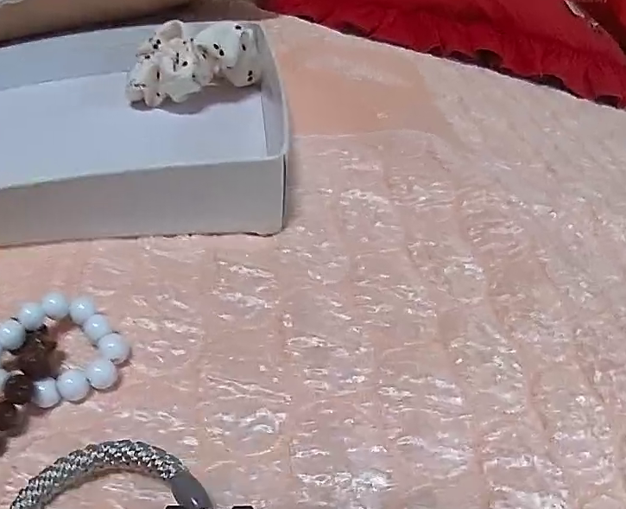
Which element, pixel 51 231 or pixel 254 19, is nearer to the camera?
pixel 51 231

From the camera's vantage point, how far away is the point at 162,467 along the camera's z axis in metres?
0.122

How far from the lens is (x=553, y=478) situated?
0.450 ft

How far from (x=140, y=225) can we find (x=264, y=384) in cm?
8.6

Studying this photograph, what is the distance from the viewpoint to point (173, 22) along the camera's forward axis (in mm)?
304

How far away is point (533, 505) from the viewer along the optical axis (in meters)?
0.130

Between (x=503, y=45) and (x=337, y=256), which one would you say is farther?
(x=503, y=45)

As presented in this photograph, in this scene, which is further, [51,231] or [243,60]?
[243,60]

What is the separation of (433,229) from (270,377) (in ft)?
0.342

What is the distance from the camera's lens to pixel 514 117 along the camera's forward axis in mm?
339

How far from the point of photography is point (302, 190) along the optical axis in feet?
0.773

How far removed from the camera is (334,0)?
46.7 centimetres

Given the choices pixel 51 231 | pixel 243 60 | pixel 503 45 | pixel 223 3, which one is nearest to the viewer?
pixel 51 231

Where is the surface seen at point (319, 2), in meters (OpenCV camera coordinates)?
(0.018, -0.241, 0.468)

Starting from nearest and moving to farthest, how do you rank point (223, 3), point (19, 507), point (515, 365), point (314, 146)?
1. point (19, 507)
2. point (515, 365)
3. point (314, 146)
4. point (223, 3)

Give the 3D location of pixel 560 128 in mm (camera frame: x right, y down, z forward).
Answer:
(176, -96, 342)

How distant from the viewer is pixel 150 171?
0.605 ft

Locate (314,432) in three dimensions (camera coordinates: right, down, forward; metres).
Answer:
(0.001, 0.049, 0.142)

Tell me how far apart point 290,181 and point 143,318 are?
100mm

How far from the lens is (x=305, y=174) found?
24.6cm

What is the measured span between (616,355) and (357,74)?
0.251 metres

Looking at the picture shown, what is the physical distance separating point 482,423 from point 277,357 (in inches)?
2.62

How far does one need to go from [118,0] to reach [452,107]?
29.4 cm
